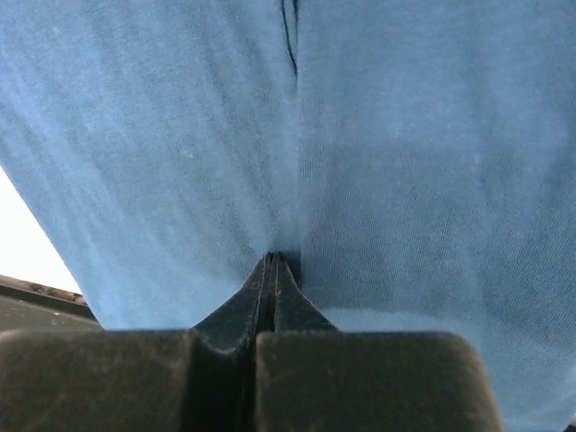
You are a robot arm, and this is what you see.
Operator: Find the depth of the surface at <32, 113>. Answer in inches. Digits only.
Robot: 5.2
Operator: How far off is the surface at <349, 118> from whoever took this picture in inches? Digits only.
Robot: 4.0
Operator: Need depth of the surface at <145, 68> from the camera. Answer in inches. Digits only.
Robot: 4.4
